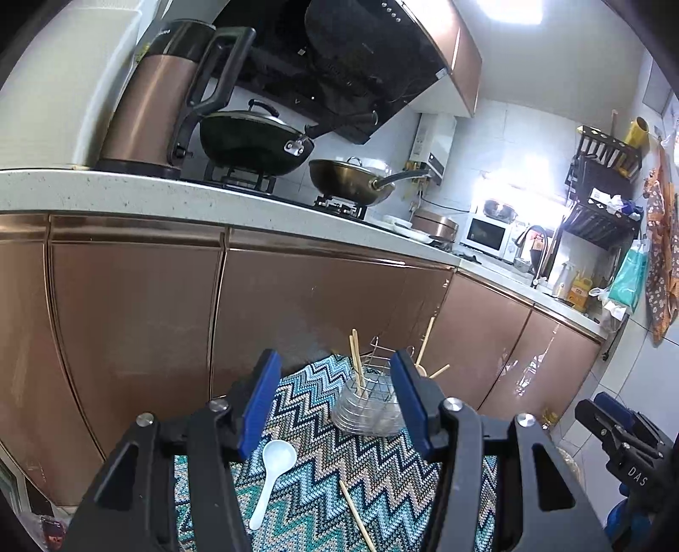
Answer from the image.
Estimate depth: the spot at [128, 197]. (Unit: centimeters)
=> ~21.3 centimeters
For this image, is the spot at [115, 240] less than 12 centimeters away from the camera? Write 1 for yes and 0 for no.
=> 0
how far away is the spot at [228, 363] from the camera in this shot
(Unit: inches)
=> ~16.9 inches
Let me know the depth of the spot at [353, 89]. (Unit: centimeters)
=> ~81.1 centimeters
